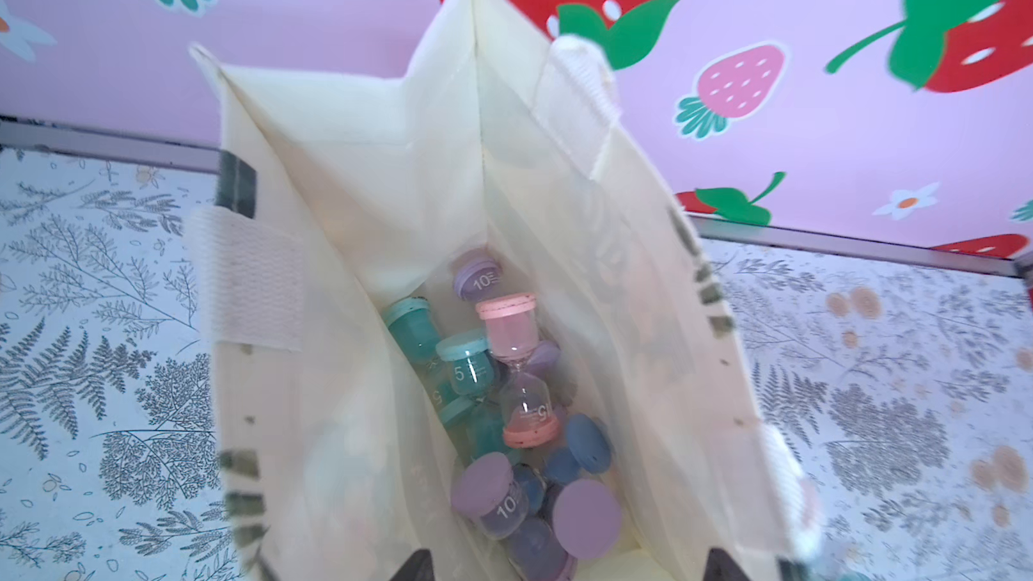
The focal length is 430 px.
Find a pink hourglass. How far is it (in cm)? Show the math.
Location: (532, 425)
Edges: (504, 296), (536, 445)
Size in the image = sqrt((536 - 504)**2 + (445 - 296)**2) = 152 px
Actual size ~ 9.8 cm
Depth = focal length * actual size / size in the image = 430 * 9.8 / 152 = 27.7 cm
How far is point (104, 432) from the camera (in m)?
0.31
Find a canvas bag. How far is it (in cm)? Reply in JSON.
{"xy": [374, 175], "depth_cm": 18.5}
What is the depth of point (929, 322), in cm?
49.4
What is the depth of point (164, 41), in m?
0.32
